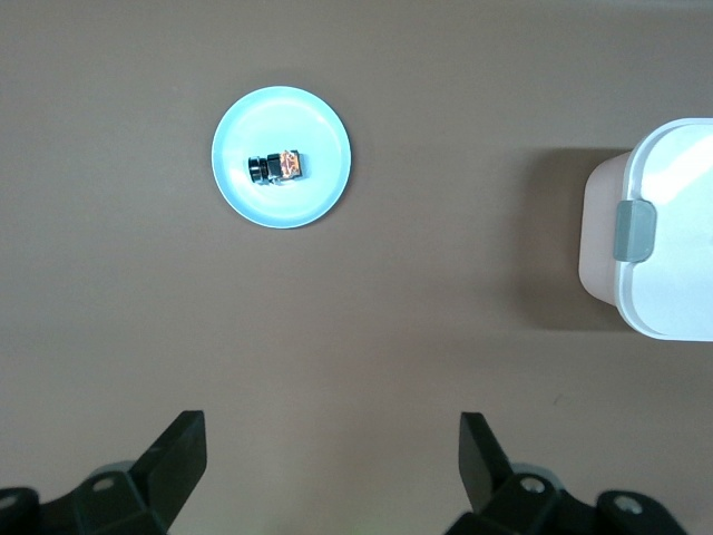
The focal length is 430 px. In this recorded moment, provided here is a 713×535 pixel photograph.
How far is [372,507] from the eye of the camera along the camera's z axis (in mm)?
658

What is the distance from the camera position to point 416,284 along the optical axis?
2.020 feet

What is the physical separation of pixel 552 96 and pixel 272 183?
0.400 meters

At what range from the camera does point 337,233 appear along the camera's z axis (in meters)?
0.606

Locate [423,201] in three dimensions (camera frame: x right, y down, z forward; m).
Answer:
(0.089, -0.099, 0.601)

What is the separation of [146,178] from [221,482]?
45.9 centimetres

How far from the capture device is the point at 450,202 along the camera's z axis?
602mm

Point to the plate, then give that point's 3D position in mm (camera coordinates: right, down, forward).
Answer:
[323, 192], at (-50, -109, 591)

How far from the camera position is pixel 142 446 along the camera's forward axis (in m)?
0.642

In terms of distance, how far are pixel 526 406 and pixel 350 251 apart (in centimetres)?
34.9

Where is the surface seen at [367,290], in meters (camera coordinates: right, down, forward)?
(0.010, 0.026, 0.616)

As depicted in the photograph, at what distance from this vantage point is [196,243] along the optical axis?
0.605 meters

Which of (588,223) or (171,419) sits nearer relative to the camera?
(588,223)

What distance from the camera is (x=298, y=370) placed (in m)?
0.629

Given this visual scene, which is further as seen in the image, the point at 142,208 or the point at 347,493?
the point at 347,493

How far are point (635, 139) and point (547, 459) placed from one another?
1.581 feet

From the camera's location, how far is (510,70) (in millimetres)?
581
